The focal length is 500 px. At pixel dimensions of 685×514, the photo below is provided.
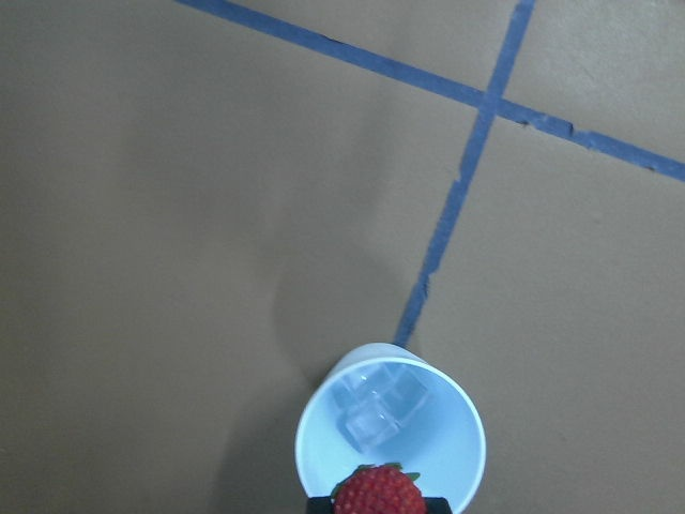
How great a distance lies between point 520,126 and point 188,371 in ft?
0.775

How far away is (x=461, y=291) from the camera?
28.6 cm

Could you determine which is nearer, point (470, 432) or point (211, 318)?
point (470, 432)

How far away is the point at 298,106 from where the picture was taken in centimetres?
28.4

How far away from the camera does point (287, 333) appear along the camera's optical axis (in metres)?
0.288

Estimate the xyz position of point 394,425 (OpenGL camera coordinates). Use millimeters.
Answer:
(29, -94, -283)

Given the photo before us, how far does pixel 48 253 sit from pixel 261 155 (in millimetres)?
136

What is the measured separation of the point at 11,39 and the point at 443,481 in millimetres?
334

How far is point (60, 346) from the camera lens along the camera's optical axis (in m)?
0.290

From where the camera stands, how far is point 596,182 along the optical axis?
0.926 ft

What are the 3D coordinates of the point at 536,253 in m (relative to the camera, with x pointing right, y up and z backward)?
(0.111, 0.004, -0.284)

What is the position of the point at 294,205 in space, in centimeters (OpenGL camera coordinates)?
(-2.8, 3.2, -28.6)

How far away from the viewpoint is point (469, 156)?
0.283m

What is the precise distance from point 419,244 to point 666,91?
16.4 cm

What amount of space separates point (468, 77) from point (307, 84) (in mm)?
91

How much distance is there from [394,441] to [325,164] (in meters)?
0.161

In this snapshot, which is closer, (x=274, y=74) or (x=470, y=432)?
(x=470, y=432)

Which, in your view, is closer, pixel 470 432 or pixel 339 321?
pixel 470 432

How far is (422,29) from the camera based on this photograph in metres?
0.281

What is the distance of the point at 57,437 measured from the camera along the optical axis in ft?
0.956

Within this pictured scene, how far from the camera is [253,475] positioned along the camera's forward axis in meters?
0.291
